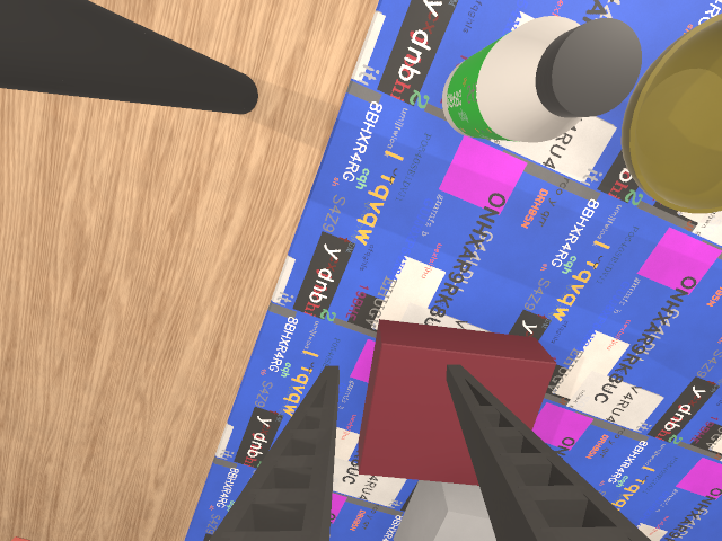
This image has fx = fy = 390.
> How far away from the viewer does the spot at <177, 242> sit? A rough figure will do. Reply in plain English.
Along the camera's viewing axis, the spot at <177, 242> is 103 centimeters out.
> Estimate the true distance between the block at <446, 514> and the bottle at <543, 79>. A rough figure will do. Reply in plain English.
The distance of the block at <446, 514> from the bottle at <543, 79> is about 31 centimeters.
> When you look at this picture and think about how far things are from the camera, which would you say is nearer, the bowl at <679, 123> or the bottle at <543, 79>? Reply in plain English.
Comparing the bowl at <679, 123> and the bottle at <543, 79>, the smaller distance from the camera belongs to the bottle.
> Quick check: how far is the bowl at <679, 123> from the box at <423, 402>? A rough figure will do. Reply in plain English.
The actual distance between the bowl at <679, 123> and the box at <423, 402> is close to 26 centimeters.
